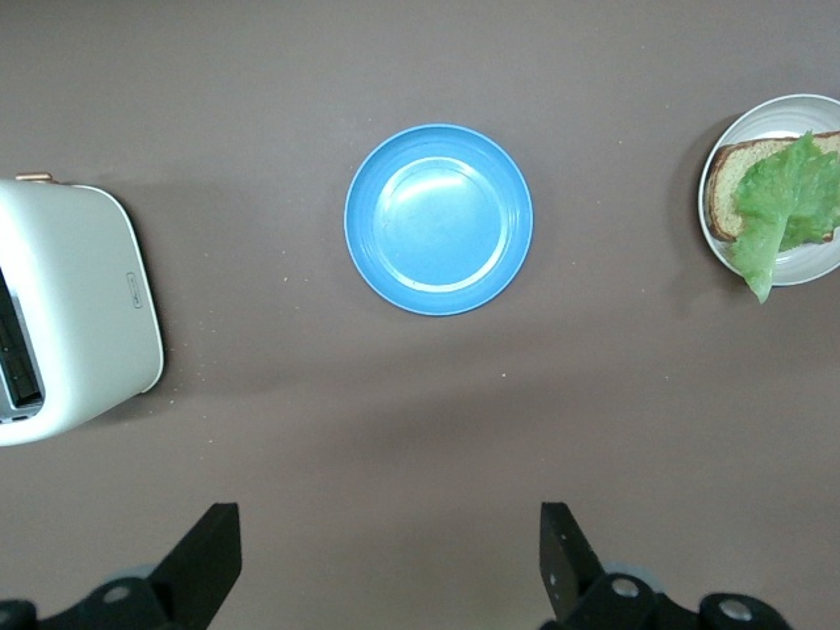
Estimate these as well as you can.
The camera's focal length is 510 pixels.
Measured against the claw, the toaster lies left.
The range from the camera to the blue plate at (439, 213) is 0.552 meters.
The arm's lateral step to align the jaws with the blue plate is 0.026 meters right.
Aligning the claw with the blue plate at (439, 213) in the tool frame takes 0.026 meters right and 0.144 meters up.
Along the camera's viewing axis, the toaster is 0.436 meters out.
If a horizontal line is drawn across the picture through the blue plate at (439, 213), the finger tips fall below it.
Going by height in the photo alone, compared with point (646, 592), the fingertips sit higher.
